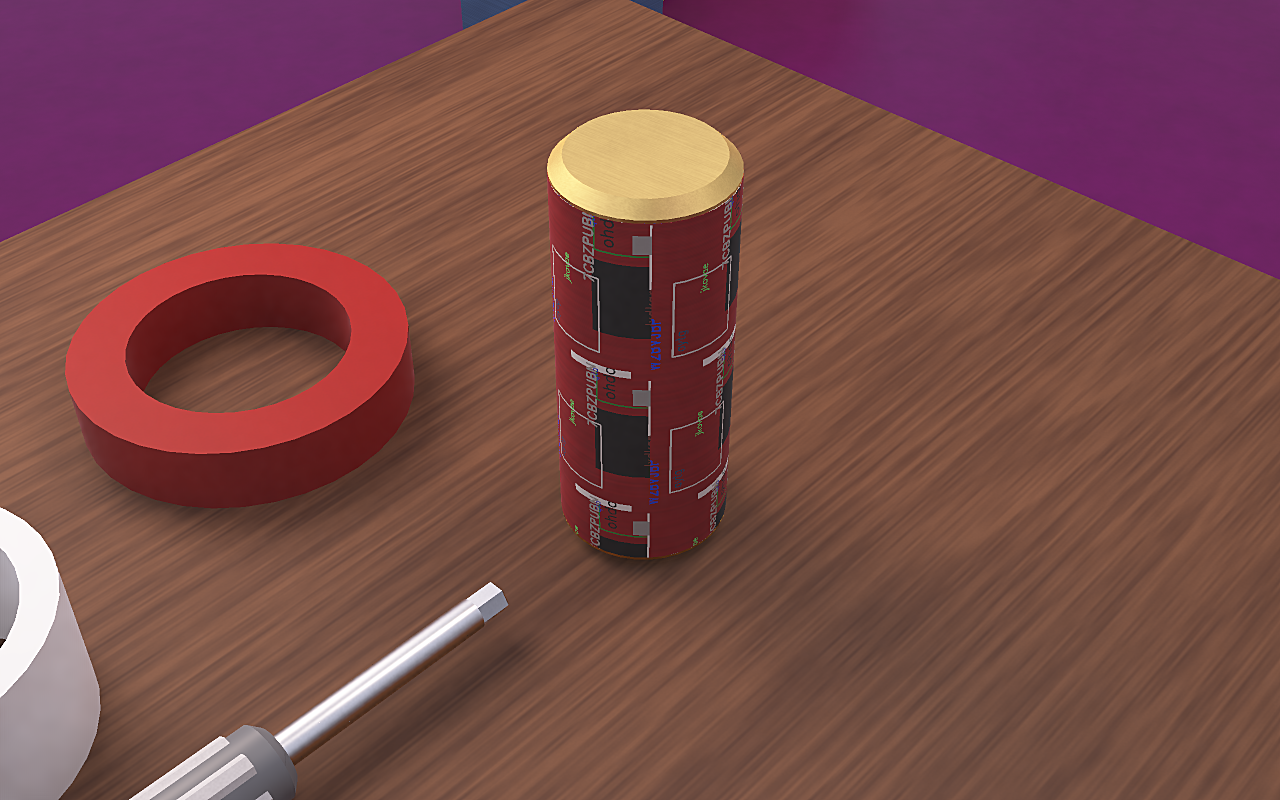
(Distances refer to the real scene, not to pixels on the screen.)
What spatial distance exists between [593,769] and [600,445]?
92 millimetres

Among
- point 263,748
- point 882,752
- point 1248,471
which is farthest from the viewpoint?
point 1248,471

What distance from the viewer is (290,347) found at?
0.561m

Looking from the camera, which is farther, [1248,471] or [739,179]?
[1248,471]

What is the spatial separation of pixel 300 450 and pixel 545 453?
81mm

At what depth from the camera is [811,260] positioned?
0.604 meters

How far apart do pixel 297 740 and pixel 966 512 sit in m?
0.223

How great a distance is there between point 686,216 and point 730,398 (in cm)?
8.1

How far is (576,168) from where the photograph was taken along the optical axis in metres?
0.405

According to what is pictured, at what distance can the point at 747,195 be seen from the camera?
638mm

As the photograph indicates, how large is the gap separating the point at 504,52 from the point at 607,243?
35.8 centimetres

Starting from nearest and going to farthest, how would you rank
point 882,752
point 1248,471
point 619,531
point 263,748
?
point 263,748, point 882,752, point 619,531, point 1248,471

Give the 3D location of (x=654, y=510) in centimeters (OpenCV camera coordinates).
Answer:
(0.4, 3.3, 46.2)

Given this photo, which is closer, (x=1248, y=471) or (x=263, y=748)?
(x=263, y=748)

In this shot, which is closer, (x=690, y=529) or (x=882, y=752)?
(x=882, y=752)

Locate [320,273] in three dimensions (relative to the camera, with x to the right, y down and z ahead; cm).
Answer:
(-11.5, -4.6, 55.5)

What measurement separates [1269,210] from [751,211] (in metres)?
1.684

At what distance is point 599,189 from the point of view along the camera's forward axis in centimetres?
39.7

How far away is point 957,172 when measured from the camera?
25.68 inches

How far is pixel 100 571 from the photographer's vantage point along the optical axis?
47.7 centimetres

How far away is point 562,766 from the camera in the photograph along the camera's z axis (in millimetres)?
423

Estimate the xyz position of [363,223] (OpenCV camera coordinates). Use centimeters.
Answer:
(-11.2, -7.1, 62.2)

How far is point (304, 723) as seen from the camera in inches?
16.21
